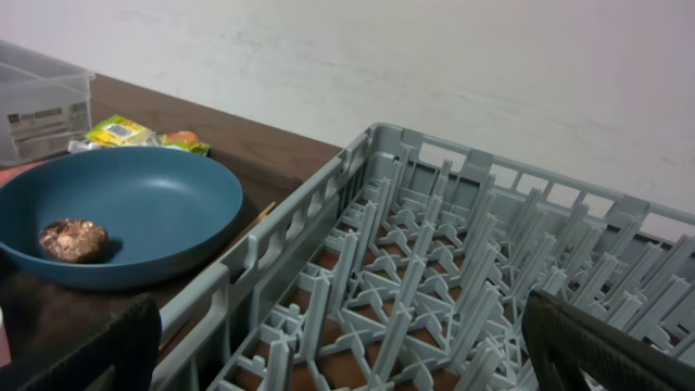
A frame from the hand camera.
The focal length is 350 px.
Kindly provide the distance between pixel [53, 335] and pixel [411, 100]. I need it in inches. 20.6
Give me the difference in range between pixel [453, 173] and pixel [351, 165], the first being farther. I need it in inches. 2.5
Estimate the extra distance from the camera to pixel [285, 34] compared with pixel [653, 46]. I need it in inches. 5.6
Judging by depth only, is pixel [53, 335] nearer to the viewer than pixel [240, 103]? yes
does pixel [411, 100] exceed 50 inches in distance from the camera no
How far do you reckon pixel [285, 34] is from pixel [453, 173]? I need it in inches. 14.5
